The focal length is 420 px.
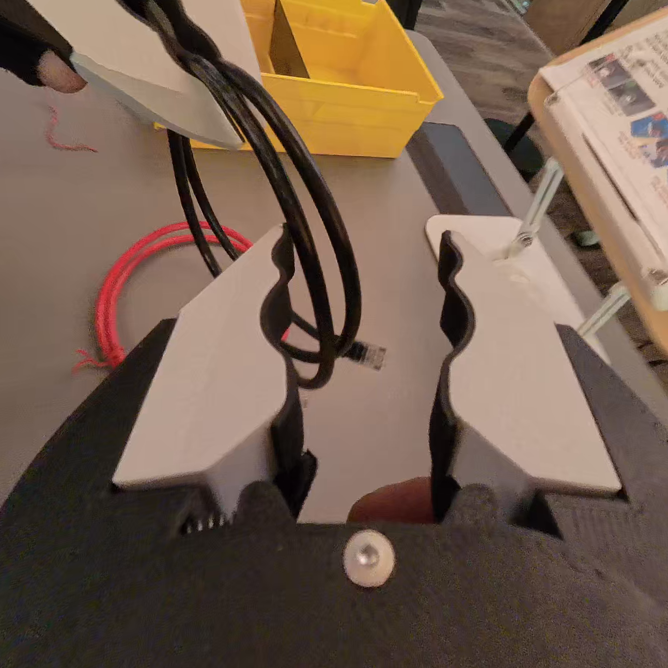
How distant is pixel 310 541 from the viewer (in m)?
0.056

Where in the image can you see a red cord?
[109, 299]

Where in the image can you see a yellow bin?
[343,77]

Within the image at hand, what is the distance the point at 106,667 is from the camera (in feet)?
0.161

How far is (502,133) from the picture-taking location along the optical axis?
1.820m

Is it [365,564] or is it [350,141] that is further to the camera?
[350,141]

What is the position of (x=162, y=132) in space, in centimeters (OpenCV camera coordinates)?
(-17.6, -21.5, 42.1)

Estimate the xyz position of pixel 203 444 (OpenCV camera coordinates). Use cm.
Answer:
(-2.0, 1.6, 7.2)

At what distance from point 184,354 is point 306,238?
61 mm

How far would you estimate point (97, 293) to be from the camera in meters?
0.335

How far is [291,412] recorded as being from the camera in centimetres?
7.6

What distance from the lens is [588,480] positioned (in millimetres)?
63

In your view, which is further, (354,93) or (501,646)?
(354,93)

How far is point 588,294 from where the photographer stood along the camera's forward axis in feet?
1.618

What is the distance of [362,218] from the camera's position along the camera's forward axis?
0.447 m

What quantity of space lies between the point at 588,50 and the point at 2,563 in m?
0.507

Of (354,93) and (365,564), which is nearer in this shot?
(365,564)

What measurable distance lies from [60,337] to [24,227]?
0.104m
